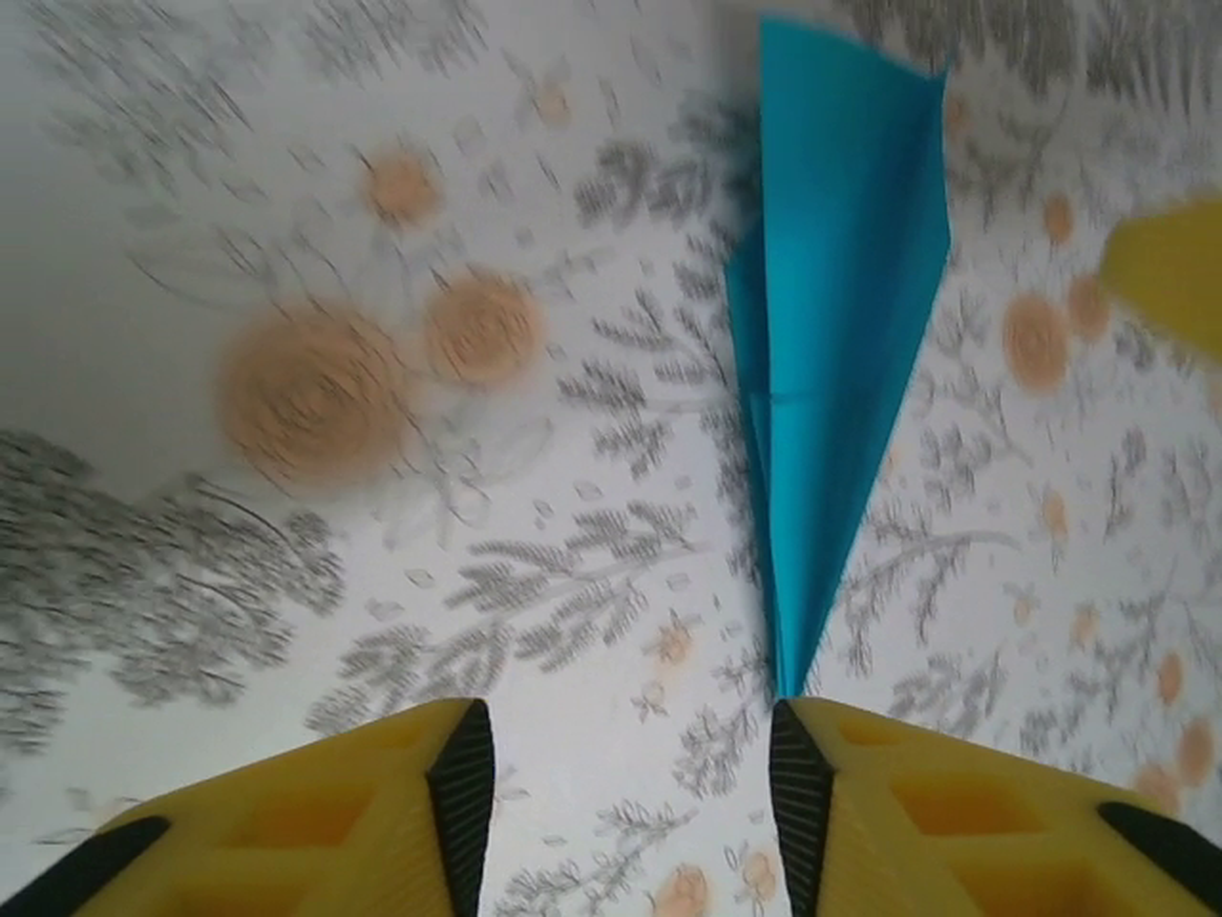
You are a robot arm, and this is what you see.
the depth at the paper seen at (833, 281)? Roughly 9 in from the viewpoint.
Give me the longest visible dimension of the paper seen at (833, 281). Looks like 8 in.
I'd like to know the width of the paper seen at (833, 281). Maybe 2 in.
